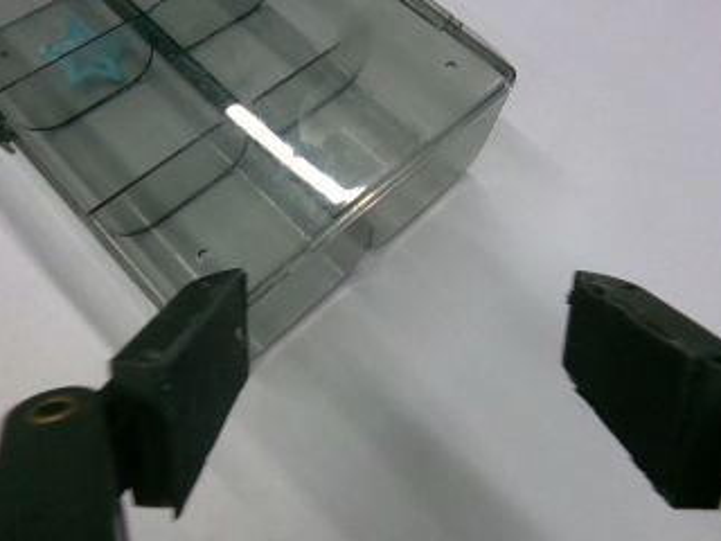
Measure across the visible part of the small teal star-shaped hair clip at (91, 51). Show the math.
Physical size: about 2.3 cm
Endpoints: (68, 75), (106, 37)
Size in the image = sqrt((106 - 68)^2 + (75 - 37)^2) = 54 px
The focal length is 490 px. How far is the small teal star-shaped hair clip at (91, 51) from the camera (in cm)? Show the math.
Depth = focal length * physical size / size in the image = 490 * 2.3 / 54 = 20.9 cm
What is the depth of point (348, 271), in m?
0.168
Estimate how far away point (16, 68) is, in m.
0.197
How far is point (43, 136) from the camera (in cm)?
18.6
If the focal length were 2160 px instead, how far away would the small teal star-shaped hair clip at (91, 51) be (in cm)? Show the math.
Depth = focal length * physical size / size in the image = 2160 * 2.3 / 54 = 92.0 cm
